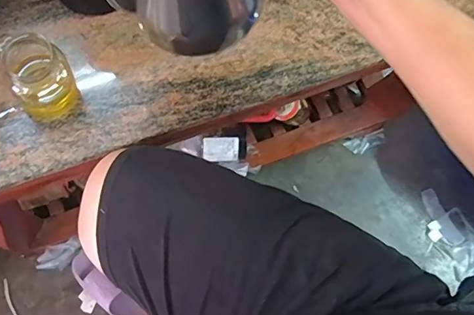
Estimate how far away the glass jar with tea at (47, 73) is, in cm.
50.8
